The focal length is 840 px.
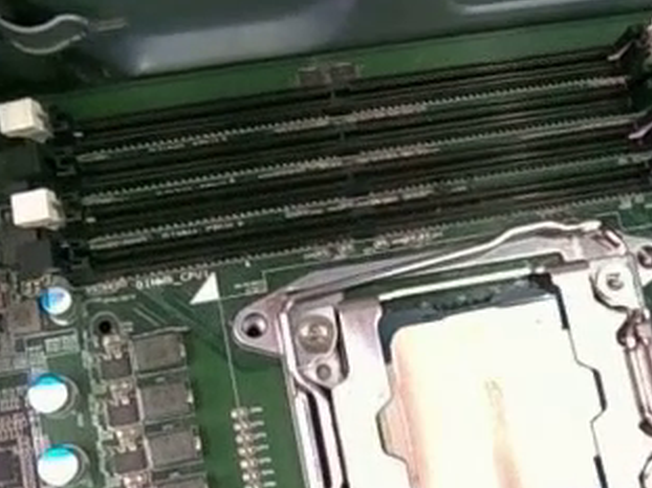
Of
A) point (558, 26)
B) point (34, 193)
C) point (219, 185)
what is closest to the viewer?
point (34, 193)

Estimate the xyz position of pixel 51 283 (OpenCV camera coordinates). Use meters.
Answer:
(-0.059, 0.009, 0.178)

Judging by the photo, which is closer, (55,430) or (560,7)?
(55,430)

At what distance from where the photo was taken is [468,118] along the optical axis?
0.199 m

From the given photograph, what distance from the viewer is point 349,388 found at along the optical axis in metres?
0.177

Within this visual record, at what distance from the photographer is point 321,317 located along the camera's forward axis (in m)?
0.180

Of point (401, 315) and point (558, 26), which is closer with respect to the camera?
point (401, 315)

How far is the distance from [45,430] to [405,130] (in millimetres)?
104

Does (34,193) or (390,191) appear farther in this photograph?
(390,191)

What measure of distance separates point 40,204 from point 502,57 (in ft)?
0.372

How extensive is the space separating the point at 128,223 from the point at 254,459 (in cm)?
5.9

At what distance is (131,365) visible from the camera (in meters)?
0.178

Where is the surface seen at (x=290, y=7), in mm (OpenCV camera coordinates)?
(-8, -53, 191)

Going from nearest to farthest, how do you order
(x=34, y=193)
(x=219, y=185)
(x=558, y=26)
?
(x=34, y=193) < (x=219, y=185) < (x=558, y=26)

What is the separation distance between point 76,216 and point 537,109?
0.109 metres

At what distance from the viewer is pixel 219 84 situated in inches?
7.80

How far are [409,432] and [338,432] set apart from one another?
0.015 metres

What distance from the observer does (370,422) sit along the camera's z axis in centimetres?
17.5

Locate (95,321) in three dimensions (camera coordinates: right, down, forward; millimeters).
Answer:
(-51, 17, 181)

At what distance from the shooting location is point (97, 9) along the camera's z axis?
6.98 inches

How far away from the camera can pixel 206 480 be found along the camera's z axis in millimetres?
174

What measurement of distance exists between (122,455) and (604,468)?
0.104 m

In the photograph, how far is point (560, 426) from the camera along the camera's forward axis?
7.00 inches
